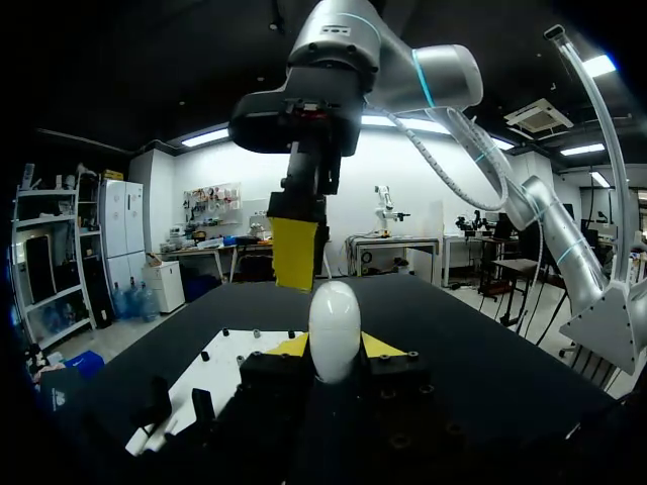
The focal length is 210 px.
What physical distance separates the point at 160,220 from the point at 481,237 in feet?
16.116

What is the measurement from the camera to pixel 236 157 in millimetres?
2933

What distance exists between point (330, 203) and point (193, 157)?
2.683 metres

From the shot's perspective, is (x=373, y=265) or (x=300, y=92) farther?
(x=373, y=265)

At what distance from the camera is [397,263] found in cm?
306.2

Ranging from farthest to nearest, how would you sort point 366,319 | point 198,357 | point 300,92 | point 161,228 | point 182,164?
point 182,164
point 161,228
point 366,319
point 198,357
point 300,92

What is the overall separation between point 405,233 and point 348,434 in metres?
3.170

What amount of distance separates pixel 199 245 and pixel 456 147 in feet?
14.456

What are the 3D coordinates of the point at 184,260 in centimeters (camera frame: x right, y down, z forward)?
(-252.1, 9.2, 283.2)

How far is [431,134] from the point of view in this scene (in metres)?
3.007

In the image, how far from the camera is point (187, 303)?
239.5cm

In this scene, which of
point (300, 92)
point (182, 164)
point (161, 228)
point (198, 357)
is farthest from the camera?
point (182, 164)

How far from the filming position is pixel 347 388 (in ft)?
0.701

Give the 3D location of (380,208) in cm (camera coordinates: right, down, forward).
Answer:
(55.2, -60.4, 272.7)

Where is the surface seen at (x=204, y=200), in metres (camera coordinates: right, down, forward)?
(-2.216, -0.895, 2.952)

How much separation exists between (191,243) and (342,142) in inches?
131.80

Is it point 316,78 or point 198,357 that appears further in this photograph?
point 198,357

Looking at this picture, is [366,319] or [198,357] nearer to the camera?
[198,357]

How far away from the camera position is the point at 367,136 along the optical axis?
9.803 ft

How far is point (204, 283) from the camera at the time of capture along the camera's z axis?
8.044 feet

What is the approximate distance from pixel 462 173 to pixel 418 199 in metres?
1.087

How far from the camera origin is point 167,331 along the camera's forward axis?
0.308 metres

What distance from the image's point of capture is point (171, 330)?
1.035 ft
